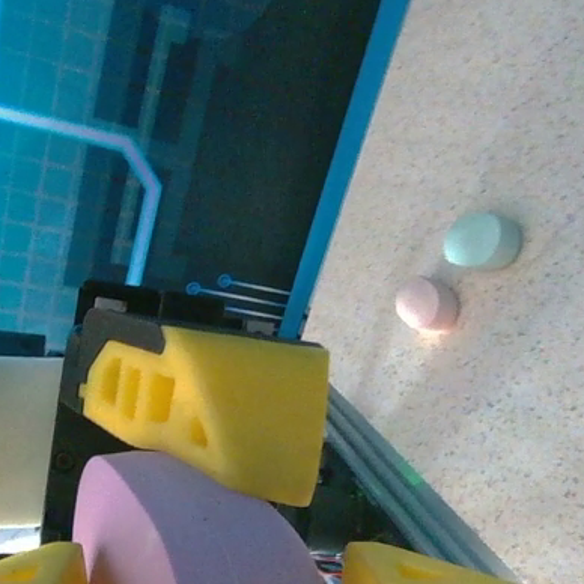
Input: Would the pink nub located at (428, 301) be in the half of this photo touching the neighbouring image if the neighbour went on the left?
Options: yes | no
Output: no
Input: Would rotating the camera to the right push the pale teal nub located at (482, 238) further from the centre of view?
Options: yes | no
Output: no
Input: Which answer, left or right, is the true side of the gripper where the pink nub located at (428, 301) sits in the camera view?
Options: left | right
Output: right
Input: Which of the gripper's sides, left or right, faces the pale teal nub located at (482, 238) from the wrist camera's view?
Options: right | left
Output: right
